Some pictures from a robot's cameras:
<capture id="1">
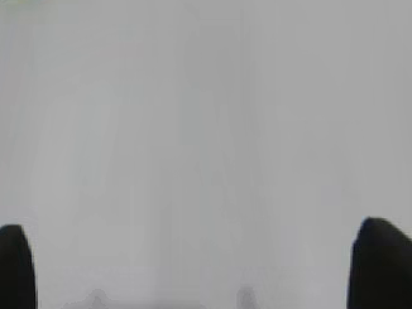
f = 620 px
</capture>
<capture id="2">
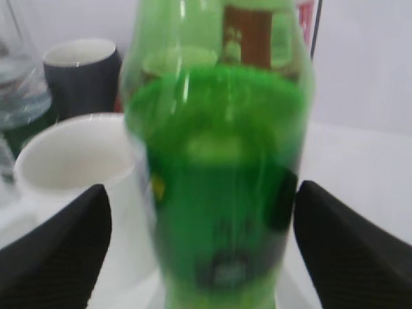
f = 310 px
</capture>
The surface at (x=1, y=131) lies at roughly 0.247m from the camera.
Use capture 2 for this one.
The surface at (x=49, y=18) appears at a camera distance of 0.429m.
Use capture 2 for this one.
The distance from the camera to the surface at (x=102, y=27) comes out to 0.409m.
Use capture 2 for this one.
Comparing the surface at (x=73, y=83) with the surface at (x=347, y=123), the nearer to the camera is the surface at (x=73, y=83).
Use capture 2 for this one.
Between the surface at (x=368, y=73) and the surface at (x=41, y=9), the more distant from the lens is the surface at (x=41, y=9).
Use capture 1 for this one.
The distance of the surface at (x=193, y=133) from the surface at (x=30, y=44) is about 0.112m.
